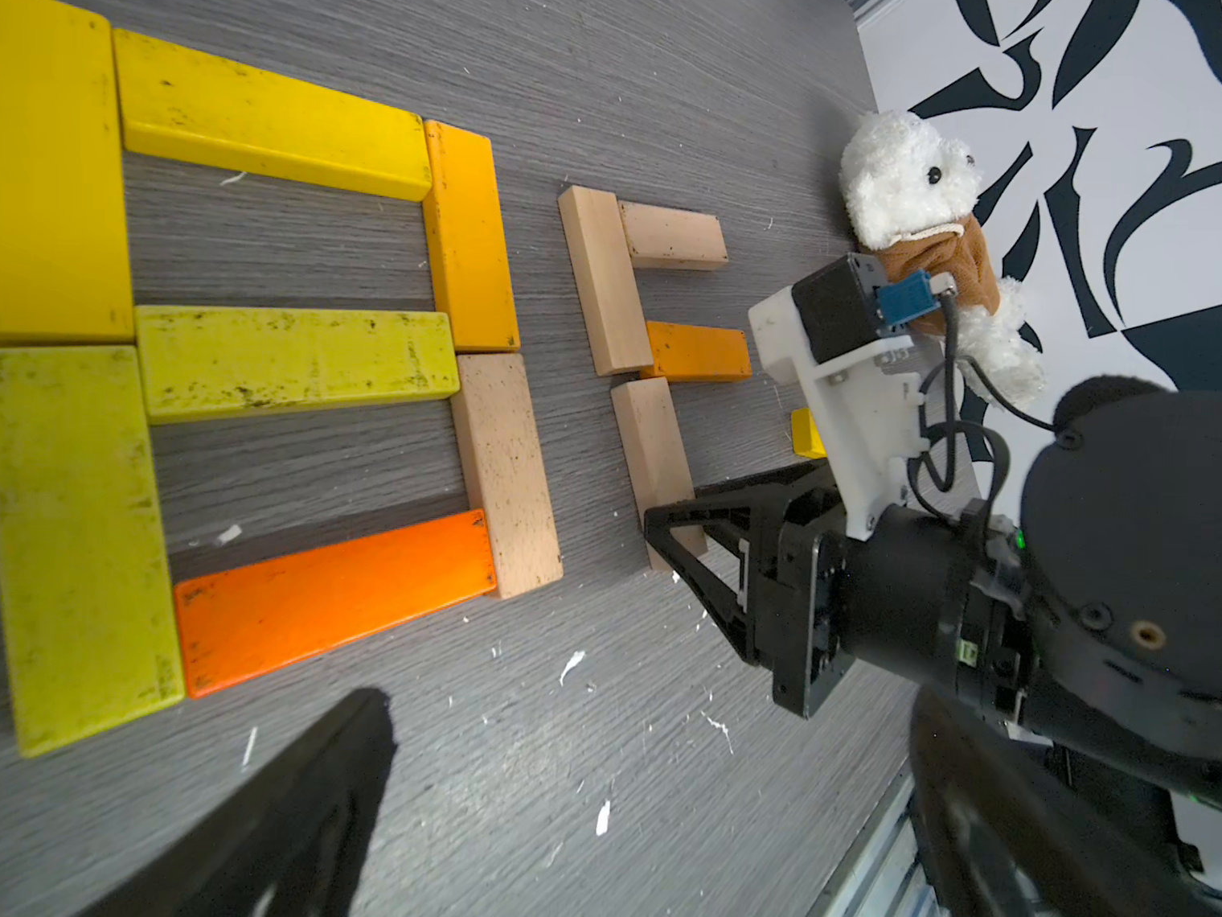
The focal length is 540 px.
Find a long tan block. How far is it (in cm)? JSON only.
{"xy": [592, 218], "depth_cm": 27.4}
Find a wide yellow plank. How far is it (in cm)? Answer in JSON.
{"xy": [84, 580], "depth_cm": 13.1}
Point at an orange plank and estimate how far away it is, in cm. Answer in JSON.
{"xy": [281, 610], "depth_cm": 15.6}
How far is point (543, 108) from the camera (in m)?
0.289
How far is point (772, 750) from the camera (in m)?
0.306
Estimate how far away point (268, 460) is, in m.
0.173
